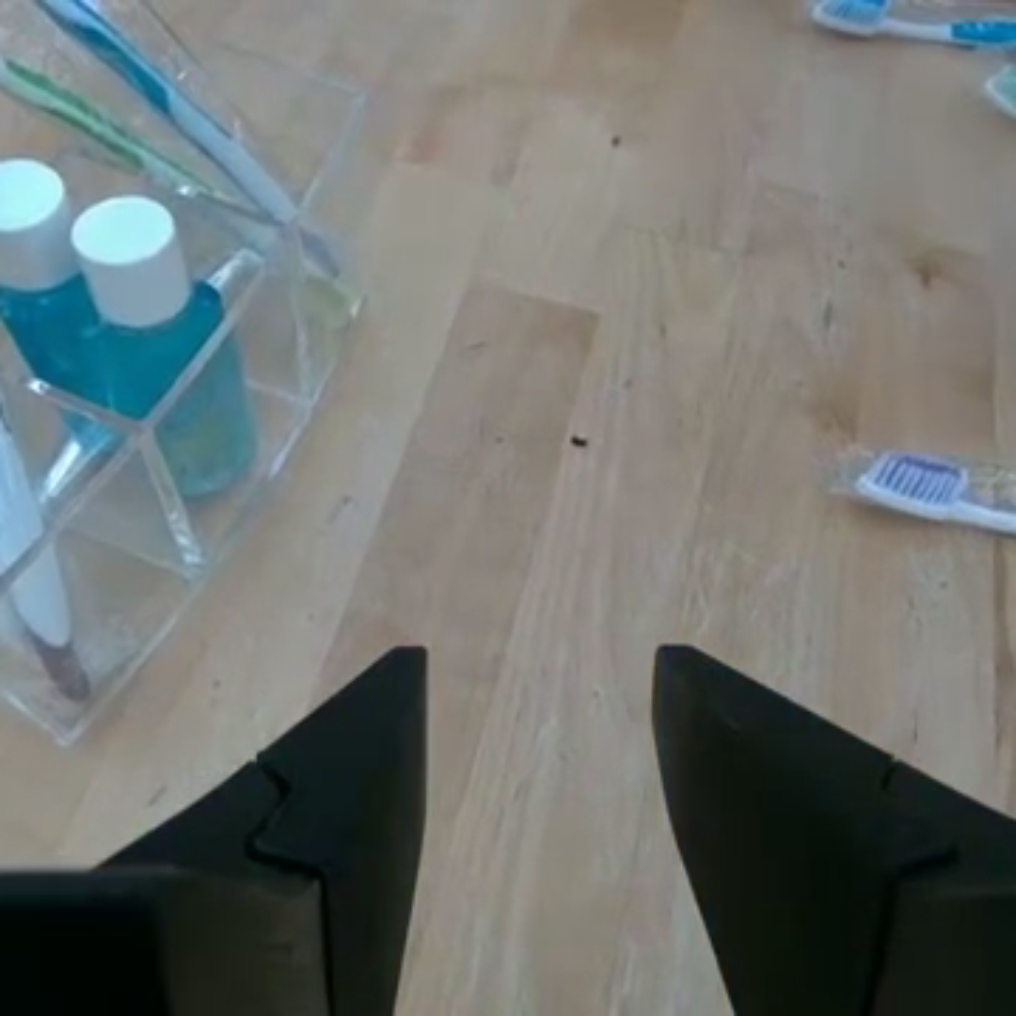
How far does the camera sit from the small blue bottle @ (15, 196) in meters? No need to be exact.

0.20

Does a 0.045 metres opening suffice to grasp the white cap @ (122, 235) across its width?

yep

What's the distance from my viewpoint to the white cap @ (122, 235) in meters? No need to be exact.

0.20

